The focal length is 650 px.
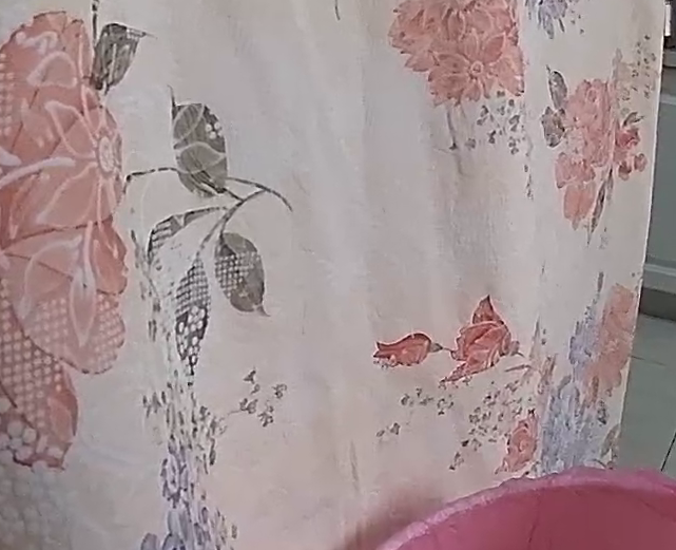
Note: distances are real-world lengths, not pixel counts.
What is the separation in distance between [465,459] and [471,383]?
0.05 m

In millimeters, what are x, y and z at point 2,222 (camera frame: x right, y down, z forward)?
(-64, -13, 113)

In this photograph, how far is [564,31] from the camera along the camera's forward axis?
38.9 centimetres

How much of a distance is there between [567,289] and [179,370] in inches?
13.44

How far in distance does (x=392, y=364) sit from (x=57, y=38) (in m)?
0.21

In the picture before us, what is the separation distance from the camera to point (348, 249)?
0.26 metres

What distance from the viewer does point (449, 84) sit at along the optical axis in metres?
0.27

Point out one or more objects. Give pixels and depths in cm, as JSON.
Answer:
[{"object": "large floral cloth", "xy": [162, 158], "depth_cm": 18.3}]

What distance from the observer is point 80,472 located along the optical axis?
0.13 m

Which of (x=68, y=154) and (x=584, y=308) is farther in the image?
(x=584, y=308)

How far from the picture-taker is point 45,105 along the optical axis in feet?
0.39

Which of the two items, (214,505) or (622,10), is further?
(622,10)

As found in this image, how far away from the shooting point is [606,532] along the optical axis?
0.938 ft

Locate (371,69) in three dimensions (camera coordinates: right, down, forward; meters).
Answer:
(0.012, -0.082, 0.250)

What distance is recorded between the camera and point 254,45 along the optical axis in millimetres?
204

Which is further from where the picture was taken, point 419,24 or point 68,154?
point 419,24

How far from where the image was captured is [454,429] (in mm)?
336

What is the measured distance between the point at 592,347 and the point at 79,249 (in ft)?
1.62
